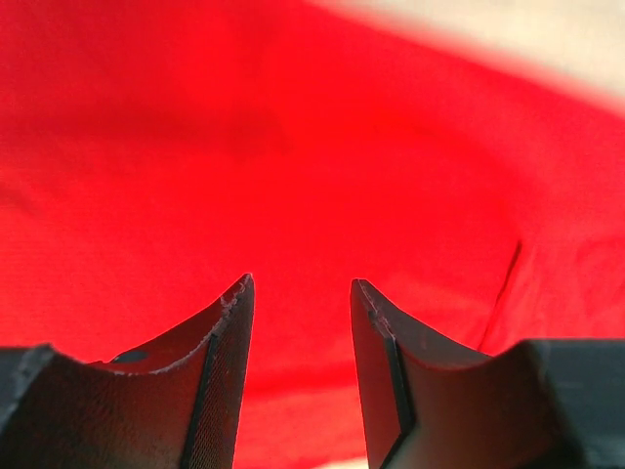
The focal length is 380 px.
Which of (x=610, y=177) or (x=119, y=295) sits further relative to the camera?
(x=610, y=177)

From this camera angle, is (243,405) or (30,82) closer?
(30,82)

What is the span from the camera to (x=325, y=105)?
0.607 feet

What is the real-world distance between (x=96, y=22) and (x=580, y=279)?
15.45 inches

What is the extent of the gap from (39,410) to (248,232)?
17.4 cm

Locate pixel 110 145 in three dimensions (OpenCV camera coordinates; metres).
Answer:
(-0.086, -0.039, 0.162)

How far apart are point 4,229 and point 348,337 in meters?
0.206

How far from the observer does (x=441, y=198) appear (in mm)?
240

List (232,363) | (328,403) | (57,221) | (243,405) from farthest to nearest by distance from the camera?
(328,403), (243,405), (57,221), (232,363)

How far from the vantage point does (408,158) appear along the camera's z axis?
21.8cm

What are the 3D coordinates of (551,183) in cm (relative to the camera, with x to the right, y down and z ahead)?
(16.6, -3.7, 26.5)

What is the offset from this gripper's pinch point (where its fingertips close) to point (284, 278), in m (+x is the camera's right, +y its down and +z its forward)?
(-0.014, 0.007, 0.080)

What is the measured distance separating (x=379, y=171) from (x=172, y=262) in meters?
0.122

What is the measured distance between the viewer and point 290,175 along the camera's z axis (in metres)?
0.198

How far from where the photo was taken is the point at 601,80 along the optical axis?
0.242m

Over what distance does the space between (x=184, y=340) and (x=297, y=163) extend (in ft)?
0.422

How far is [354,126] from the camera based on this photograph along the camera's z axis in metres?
0.196

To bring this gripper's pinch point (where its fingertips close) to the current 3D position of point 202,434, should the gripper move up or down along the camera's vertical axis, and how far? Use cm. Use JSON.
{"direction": "down", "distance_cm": 1.9}

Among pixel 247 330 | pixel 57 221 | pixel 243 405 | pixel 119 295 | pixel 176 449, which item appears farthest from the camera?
pixel 243 405

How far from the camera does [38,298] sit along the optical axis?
0.184 metres

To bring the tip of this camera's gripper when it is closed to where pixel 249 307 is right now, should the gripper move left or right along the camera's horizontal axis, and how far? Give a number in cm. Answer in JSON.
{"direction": "left", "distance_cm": 1.9}

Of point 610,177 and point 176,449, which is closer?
point 176,449

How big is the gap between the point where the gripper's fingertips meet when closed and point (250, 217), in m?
0.067

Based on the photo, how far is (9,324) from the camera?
0.185 meters

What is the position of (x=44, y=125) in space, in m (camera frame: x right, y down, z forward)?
(-0.106, -0.044, 0.150)

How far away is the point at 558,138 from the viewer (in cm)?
24.6
